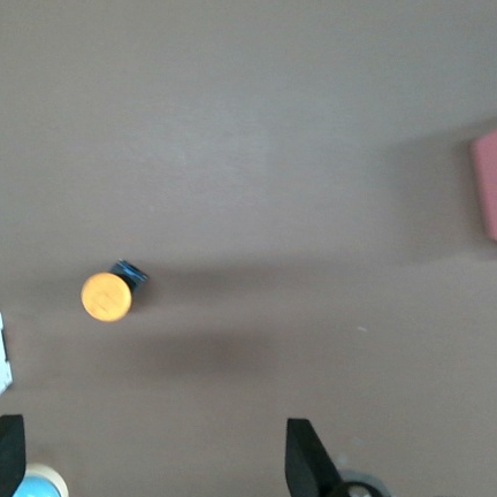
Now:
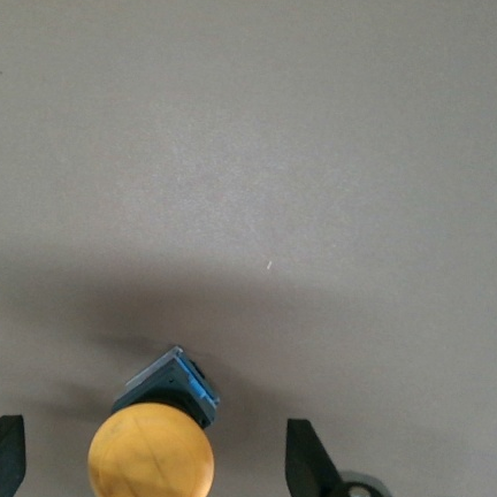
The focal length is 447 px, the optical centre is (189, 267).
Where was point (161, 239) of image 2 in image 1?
[98, 213]
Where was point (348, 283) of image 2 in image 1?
[191, 204]
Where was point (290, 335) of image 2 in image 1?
[173, 238]
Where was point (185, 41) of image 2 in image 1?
[77, 116]
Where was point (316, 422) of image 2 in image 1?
[200, 276]
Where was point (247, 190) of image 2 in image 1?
[129, 176]
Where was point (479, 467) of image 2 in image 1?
[285, 273]
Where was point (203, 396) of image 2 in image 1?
[132, 274]
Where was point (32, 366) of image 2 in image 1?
[60, 291]
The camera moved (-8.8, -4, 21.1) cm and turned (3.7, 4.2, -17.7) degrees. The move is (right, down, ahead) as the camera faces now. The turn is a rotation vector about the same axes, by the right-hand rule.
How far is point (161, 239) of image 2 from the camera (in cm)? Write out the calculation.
In image 1: (98, 213)
Lens distortion: small
Without the rotation = (98, 213) rotated by (-3.7, -4.2, 17.7) degrees = (81, 211)
Shift in x = 81 - 161 = -80 px
Pixels from centre = 81 - 189 = -108 px
Depth = (focal length · move right - pixels from centre · move ahead) / shift = (447 · (-8.8) - (-108) · 21.1) / (-80) = (-3933.6 - (-2278.8)) / (-80) = -1654.8 / (-80) = 20.7 cm
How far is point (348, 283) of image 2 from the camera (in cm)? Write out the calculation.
In image 1: (191, 204)
Lens distortion: small
Without the rotation = (191, 204) rotated by (-3.7, -4.2, 17.7) degrees = (173, 231)
Shift in x = 173 - 348 = -175 px
Pixels from centre = 173 - 189 = -16 px
Depth = (focal length · move right - pixels from centre · move ahead) / shift = (447 · (-8.8) - (-16) · 21.1) / (-175) = (-3933.6 - (-337.6)) / (-175) = -3596 / (-175) = 20.5 cm
